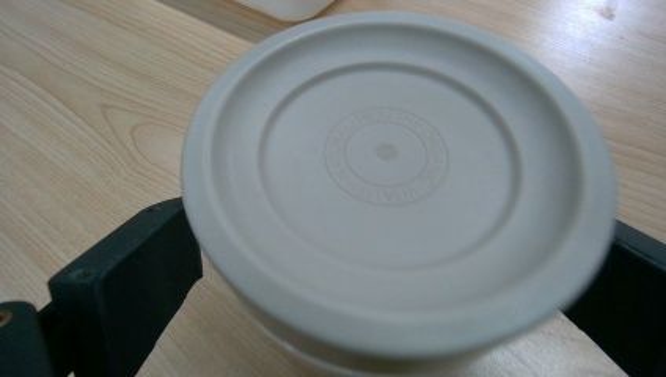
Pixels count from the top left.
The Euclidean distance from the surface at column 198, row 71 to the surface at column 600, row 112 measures 9.1 in.
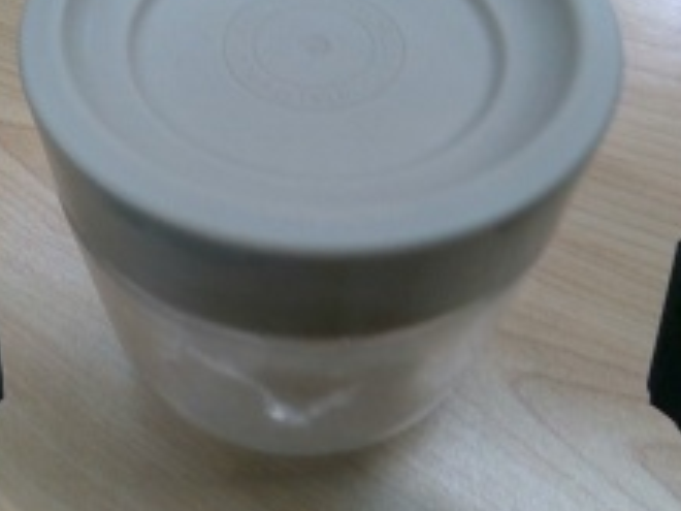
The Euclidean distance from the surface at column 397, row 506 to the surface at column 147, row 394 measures 2.3 in.
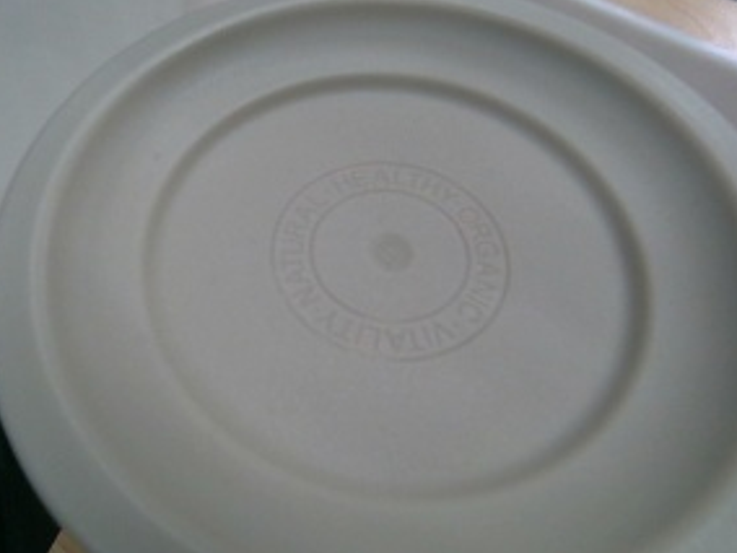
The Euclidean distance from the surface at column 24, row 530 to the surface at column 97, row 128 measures 2.1 in.
